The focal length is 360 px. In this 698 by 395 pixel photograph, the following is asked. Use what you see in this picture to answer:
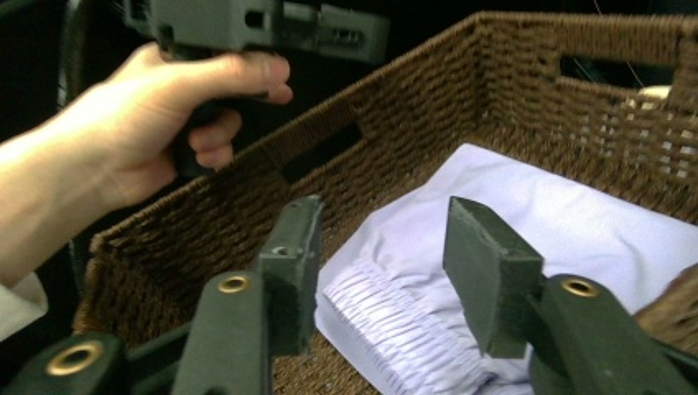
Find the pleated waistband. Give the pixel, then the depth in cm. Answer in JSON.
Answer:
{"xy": [387, 329], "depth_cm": 20.7}

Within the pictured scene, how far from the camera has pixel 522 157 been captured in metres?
0.337

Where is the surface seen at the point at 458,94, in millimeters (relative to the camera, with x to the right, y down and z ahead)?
(111, -105, 358)

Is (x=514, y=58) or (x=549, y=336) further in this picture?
(x=514, y=58)

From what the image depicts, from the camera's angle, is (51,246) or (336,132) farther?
(336,132)

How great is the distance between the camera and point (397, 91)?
1.065 ft

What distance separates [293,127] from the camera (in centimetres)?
29.2

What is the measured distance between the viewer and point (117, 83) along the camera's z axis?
0.178 metres

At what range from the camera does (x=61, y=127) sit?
17.4 cm

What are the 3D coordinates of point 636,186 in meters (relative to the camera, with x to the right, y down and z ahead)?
(0.218, -0.009, 0.268)

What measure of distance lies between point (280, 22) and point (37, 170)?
140mm

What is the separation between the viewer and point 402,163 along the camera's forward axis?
1.183 feet

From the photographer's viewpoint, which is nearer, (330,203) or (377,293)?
(377,293)

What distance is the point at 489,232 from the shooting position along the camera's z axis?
8.1 cm

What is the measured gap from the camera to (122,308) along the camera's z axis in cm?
23.7

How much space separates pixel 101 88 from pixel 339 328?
195 millimetres

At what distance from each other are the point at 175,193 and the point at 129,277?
7.0 cm

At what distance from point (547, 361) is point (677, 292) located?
0.073 m
